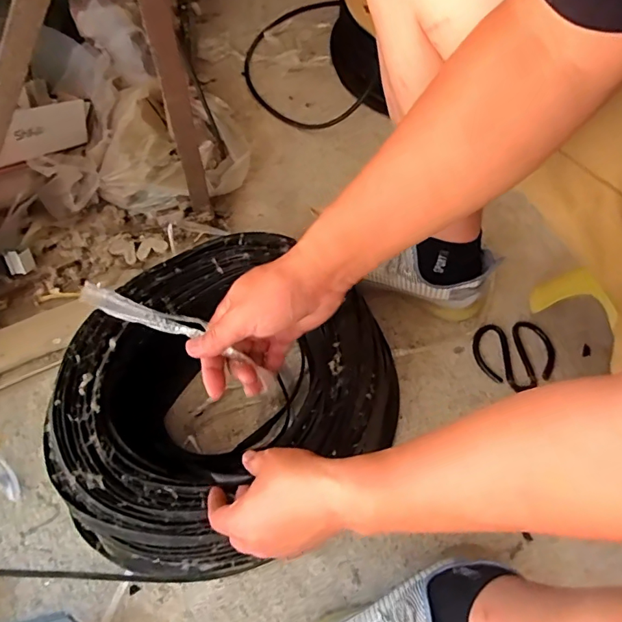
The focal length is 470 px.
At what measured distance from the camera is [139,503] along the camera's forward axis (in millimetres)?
492

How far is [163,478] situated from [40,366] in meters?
0.310

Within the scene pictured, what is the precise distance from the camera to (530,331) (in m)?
0.739

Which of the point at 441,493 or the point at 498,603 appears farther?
the point at 498,603

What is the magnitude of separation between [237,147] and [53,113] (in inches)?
11.47

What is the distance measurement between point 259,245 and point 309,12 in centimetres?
73.9

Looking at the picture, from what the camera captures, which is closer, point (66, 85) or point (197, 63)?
point (66, 85)

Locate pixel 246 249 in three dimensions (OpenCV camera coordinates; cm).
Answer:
(-8.5, -8.1, 61.7)

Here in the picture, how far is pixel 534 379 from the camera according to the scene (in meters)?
0.708

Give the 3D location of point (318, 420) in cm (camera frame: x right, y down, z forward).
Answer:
(0.8, 12.4, 53.3)

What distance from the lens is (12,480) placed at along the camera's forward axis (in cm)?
61.5

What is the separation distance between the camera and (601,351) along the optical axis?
0.731 metres

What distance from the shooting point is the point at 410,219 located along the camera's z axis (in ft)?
1.220

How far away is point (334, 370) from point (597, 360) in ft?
1.472

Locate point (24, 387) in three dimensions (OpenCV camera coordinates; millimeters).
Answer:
(-409, 110, 671)

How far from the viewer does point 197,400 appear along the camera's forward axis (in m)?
0.660

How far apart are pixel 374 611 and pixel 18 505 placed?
1.520 ft

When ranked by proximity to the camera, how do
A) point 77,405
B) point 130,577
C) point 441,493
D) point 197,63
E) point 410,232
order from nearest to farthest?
point 441,493 → point 410,232 → point 77,405 → point 130,577 → point 197,63

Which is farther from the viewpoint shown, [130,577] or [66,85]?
[66,85]

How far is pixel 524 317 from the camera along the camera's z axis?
0.755 metres

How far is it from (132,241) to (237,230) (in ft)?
0.560

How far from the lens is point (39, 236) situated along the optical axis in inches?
29.47

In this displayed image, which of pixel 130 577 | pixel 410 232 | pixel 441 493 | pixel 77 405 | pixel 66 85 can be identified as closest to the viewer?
pixel 441 493
